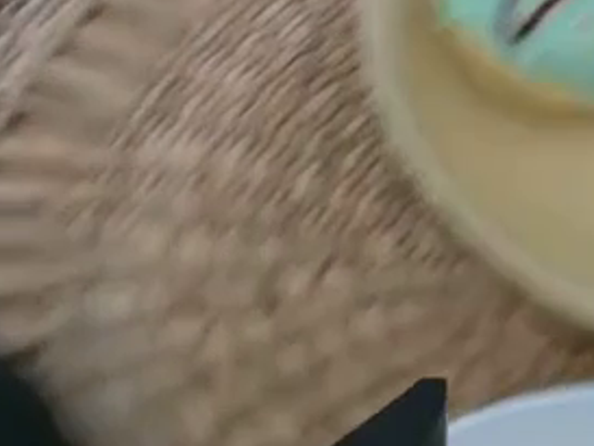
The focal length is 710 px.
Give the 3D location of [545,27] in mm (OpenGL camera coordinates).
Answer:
(59, 47, -164)

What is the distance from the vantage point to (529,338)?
0.17m

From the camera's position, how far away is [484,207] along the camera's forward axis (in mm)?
167

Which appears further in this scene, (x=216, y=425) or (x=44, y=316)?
(x=44, y=316)

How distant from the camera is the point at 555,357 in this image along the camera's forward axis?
16.7 cm

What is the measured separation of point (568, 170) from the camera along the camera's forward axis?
17.7cm

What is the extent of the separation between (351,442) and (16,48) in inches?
8.20

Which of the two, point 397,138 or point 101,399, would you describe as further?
point 101,399

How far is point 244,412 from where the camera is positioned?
0.18 m

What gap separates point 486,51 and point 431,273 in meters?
0.06

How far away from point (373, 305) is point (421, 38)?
73 mm

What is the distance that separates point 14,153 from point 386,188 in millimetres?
113

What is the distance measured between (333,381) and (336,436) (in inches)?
0.54

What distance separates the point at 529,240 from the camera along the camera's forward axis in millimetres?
163

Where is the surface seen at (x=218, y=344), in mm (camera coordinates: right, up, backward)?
(-20, -32, -192)

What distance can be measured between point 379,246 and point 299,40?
7.2 centimetres

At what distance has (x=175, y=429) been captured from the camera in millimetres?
187

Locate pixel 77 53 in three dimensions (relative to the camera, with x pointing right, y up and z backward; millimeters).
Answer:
(-65, 51, -242)

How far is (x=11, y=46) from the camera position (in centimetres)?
25.0

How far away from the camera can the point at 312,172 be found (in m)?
0.20
